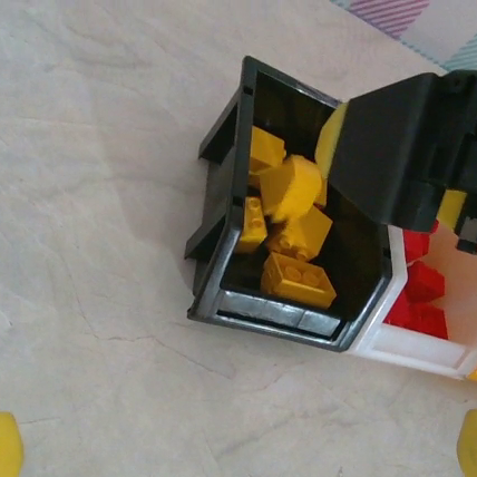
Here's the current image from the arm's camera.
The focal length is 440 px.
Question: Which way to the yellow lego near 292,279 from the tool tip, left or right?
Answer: The answer is right.

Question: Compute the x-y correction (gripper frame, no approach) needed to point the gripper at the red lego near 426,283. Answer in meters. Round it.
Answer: To line the gripper up with the red lego near 426,283 in its own frame, it should move 0.16 meters right and 0.10 meters down.

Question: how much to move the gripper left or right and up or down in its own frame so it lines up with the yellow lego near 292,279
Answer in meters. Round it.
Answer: Move the gripper 0.04 meters right and 0.07 meters down.

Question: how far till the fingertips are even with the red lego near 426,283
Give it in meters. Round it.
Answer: The red lego near 426,283: 0.26 meters.

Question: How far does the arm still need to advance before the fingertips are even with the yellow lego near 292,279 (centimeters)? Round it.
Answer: The yellow lego near 292,279 is 20 centimeters ahead.

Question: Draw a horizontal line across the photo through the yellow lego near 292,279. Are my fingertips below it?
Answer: Yes.

